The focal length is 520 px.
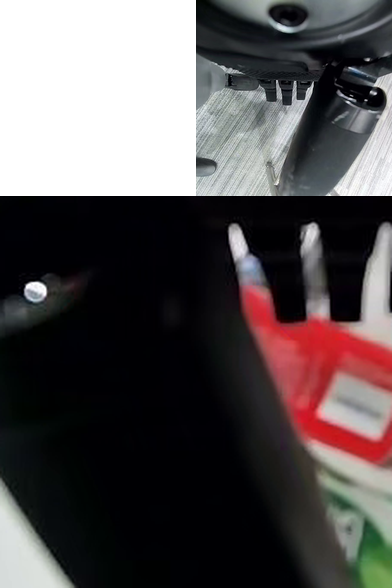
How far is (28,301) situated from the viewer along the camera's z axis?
0.245 ft

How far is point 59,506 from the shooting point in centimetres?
8.8

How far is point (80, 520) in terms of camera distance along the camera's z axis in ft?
0.290

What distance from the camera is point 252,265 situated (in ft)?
0.717

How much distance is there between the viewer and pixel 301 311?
0.385 feet

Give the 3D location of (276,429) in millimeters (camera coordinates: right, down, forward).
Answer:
(13, 6, 88)

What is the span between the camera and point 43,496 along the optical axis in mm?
88

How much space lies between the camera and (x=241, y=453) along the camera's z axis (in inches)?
3.29

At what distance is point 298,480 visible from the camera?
91 mm

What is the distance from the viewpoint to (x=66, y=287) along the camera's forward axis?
0.237ft
